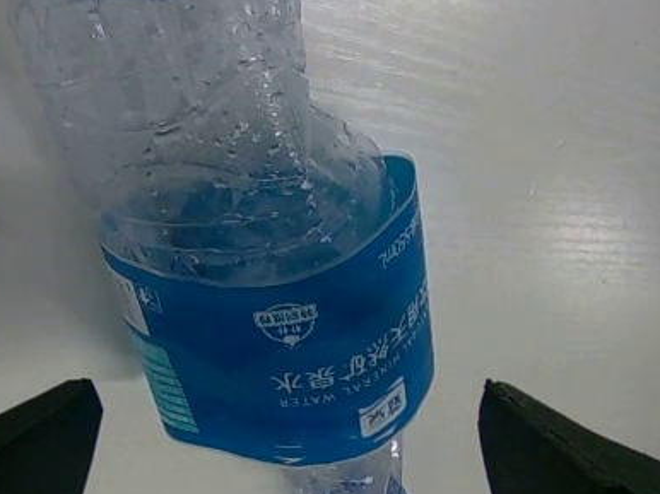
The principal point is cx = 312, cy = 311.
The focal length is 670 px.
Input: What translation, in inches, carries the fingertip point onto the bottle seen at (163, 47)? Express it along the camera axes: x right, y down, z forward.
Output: (-0.7, -2.5, -1.4)
